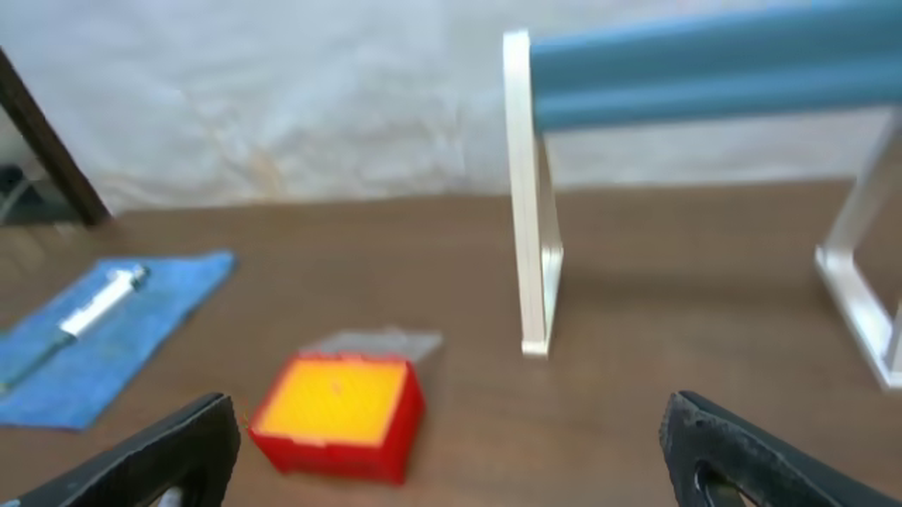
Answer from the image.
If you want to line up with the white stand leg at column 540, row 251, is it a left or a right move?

Right

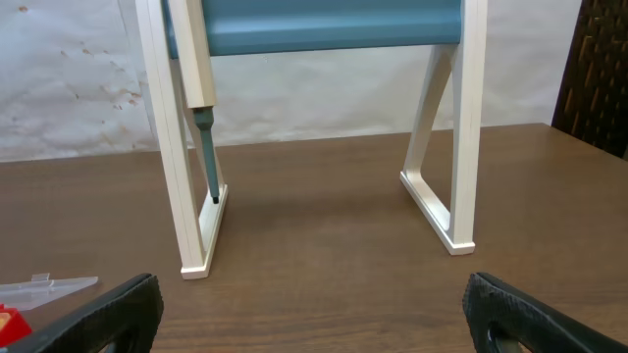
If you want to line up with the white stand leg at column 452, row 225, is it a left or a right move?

Right

